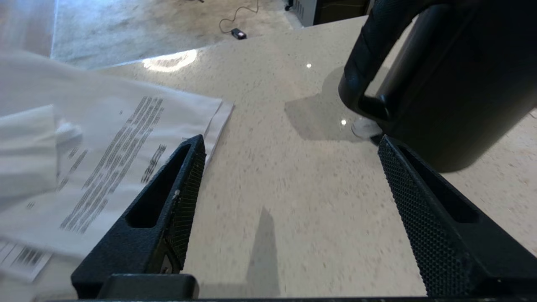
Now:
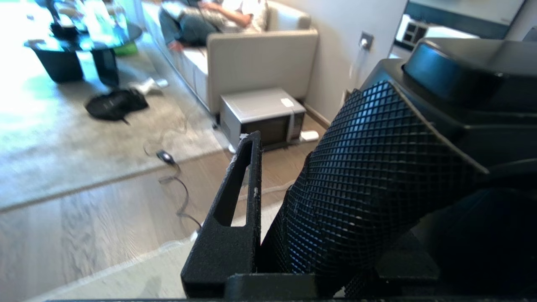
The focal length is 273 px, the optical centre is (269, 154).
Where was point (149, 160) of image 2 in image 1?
[225, 37]
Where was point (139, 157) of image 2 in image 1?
[216, 34]
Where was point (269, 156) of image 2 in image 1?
hidden
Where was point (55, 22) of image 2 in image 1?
out of view
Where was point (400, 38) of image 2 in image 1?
out of view
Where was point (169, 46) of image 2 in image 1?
out of view
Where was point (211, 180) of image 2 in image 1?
hidden
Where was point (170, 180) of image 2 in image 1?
hidden
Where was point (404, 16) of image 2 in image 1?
out of view
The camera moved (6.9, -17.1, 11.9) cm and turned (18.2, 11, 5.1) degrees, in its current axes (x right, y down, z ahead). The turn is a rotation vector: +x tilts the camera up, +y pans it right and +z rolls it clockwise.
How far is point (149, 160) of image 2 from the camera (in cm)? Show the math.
In image 1: (225, 37)
Lens distortion: small
With the camera's turn undone = (225, 37) rotated by (-18.2, -11, -5.1) degrees = (168, 133)
Shift in y = 133 − 160 = -27 px
Pixels from centre = 133 − 154 = -21 px
Depth = (focal length × move down − pixels from centre × move ahead) ÷ shift = (273 × (-17.1) − (-21) × 11.9) ÷ (-27) = (-4668.3 − (-249.9)) ÷ (-27) = -4418.4 ÷ (-27) = 163.6 cm
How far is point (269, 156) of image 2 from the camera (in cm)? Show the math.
In image 1: hidden, so can't triangulate
Depth ≈ 177.9 cm
